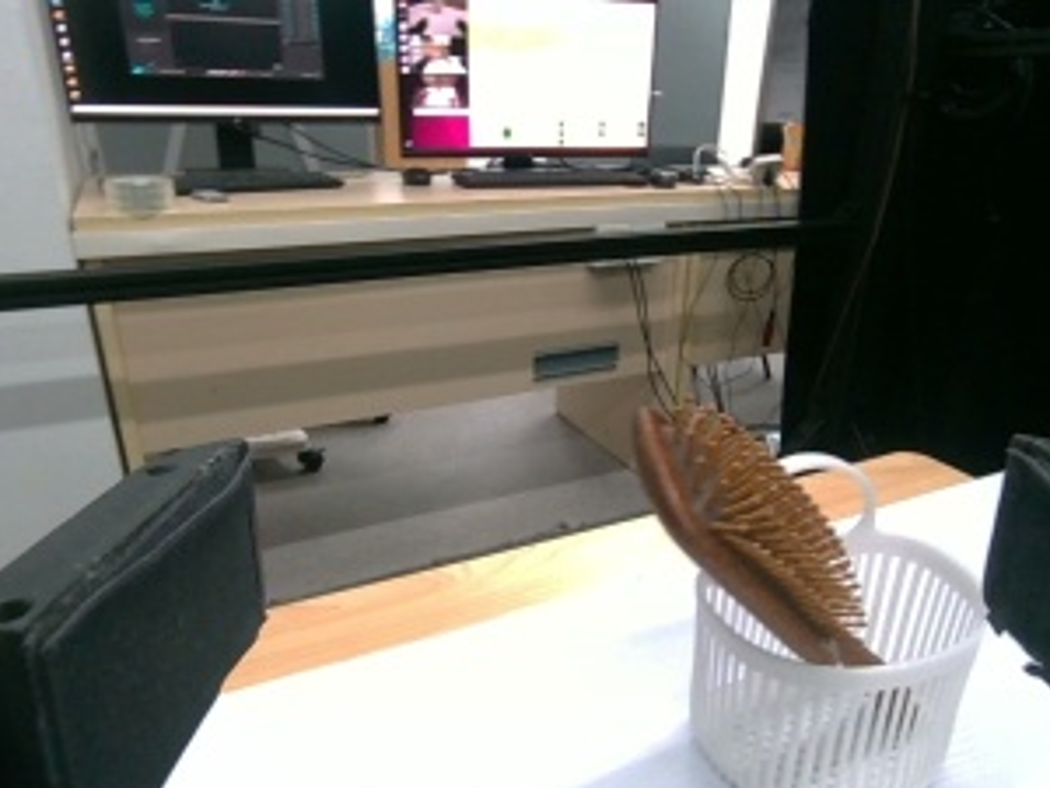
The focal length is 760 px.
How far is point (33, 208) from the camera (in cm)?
112.4
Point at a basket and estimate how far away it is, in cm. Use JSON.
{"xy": [824, 737], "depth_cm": 32.1}
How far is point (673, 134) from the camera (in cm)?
499.1
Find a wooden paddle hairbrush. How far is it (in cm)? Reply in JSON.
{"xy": [736, 513], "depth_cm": 27.3}
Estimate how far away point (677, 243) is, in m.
1.299
